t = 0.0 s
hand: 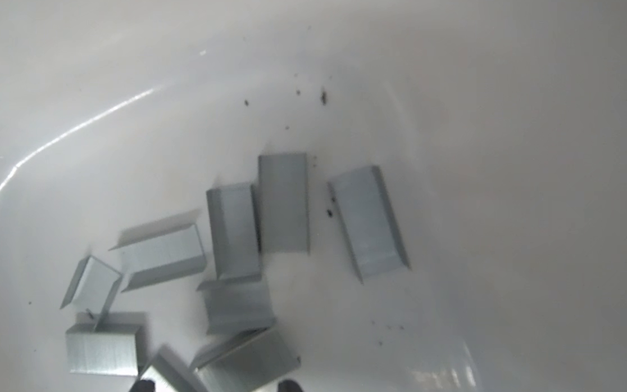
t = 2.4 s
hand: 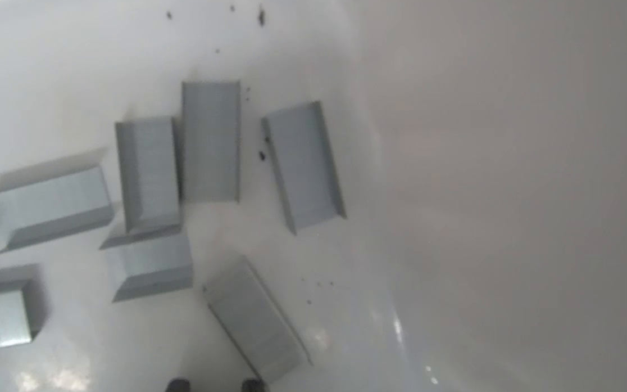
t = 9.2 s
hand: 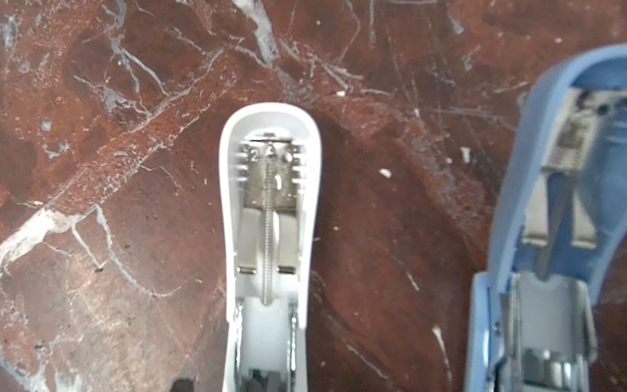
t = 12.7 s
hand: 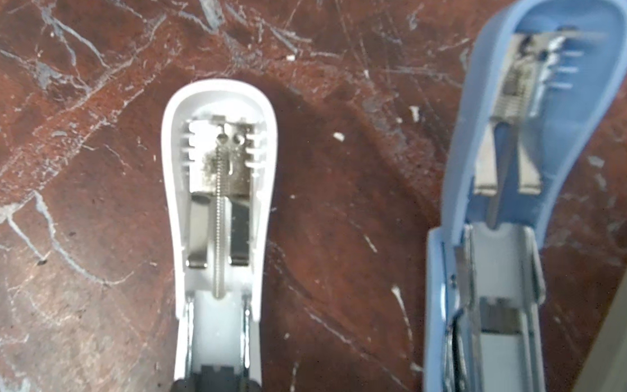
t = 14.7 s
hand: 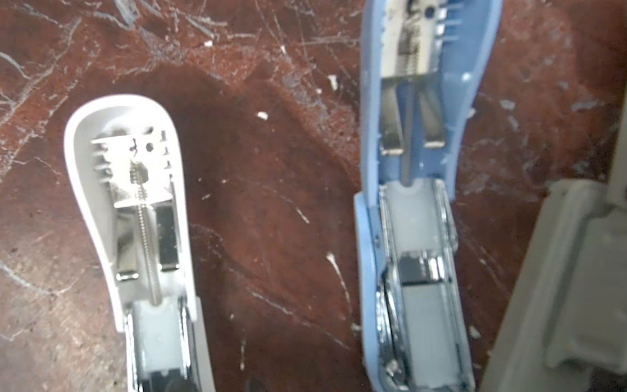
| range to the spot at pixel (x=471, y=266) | 133 millimeters |
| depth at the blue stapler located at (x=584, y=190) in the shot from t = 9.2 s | 117 millimeters |
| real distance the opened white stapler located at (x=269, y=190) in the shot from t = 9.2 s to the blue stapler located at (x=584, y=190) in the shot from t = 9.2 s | 78 millimeters |
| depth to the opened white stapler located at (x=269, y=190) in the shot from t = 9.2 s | 111 millimeters |
